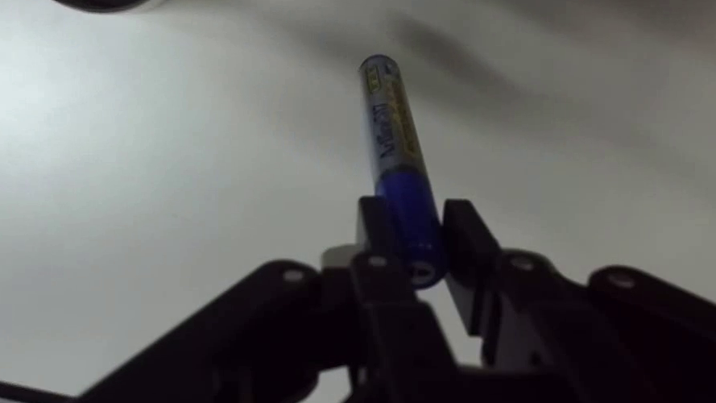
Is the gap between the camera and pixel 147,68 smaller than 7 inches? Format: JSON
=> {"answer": false}
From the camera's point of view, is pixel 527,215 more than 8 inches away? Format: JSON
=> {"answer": true}
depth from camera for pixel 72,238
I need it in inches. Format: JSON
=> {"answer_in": 15.2}
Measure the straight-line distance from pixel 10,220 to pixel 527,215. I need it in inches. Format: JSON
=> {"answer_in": 14.9}
